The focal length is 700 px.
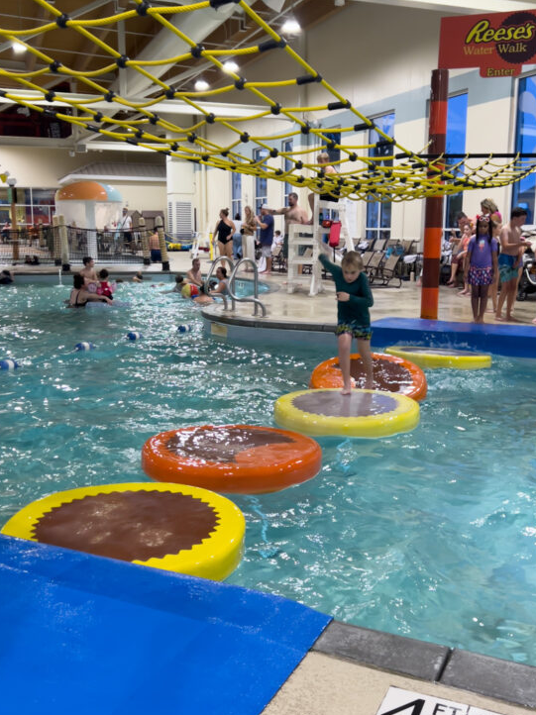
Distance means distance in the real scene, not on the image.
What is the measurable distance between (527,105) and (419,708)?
1243cm

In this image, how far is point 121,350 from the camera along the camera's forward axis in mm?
8268

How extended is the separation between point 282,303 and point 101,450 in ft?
20.2

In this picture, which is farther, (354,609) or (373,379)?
(373,379)

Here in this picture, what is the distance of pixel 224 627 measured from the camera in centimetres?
187

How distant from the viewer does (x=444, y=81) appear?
7747 millimetres

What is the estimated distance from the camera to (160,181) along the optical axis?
32879 mm

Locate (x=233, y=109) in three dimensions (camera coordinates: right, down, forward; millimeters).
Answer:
(-918, -6642, 18794)

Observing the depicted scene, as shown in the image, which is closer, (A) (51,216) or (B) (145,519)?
(B) (145,519)

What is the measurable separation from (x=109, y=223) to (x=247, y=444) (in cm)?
2977

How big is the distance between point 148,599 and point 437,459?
2783mm

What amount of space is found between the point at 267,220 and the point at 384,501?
13.1 meters

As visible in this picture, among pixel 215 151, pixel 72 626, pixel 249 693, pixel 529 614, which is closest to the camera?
pixel 249 693

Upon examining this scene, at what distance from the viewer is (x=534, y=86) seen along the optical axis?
11.8m

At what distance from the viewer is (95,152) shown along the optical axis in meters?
34.1

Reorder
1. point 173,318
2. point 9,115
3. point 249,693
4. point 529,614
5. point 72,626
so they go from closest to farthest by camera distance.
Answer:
point 249,693, point 72,626, point 529,614, point 173,318, point 9,115

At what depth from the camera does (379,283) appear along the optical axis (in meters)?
14.3

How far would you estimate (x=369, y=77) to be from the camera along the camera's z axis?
16.2 meters

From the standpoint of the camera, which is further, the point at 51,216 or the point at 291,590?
the point at 51,216

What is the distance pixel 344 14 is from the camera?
1678 cm

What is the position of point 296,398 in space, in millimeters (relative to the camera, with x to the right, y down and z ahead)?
(219, 310, 5247)

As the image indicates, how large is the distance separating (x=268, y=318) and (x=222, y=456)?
461cm

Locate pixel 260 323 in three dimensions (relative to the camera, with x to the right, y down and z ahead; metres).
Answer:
(-0.09, -0.41, 8.40)
